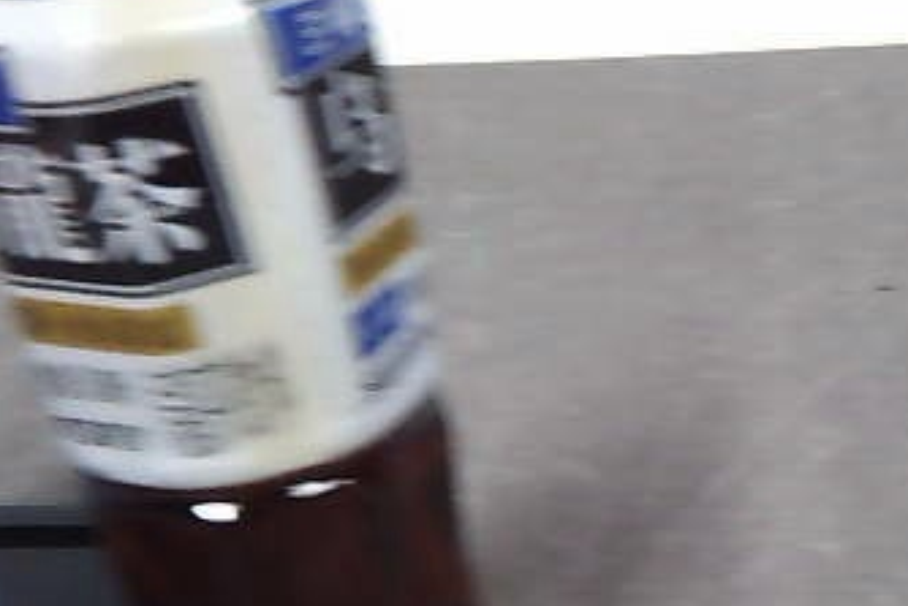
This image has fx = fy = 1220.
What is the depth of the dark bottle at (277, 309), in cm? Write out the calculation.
Real span ≈ 6.3 cm
Endpoints: (39, 381), (422, 267)
Span in pixels = √((422 - 39)² + (381 - 267)²) = 400 px
Depth = focal length · real span / span in pixels = 1220 · 6.3 / 400 = 19.2 cm
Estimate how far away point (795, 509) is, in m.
0.34
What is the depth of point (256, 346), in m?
0.19
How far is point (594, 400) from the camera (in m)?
0.39
